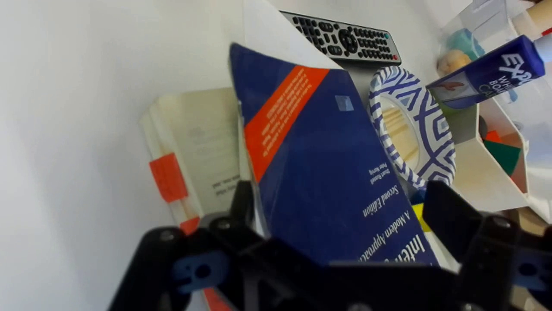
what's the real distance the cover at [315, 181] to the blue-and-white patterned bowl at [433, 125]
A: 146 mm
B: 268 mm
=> B
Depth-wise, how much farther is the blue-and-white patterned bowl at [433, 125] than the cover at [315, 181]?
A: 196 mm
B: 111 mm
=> A
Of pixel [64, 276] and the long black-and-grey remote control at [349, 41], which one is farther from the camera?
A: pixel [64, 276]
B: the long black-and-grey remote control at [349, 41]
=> B
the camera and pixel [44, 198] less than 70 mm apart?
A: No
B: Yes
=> A
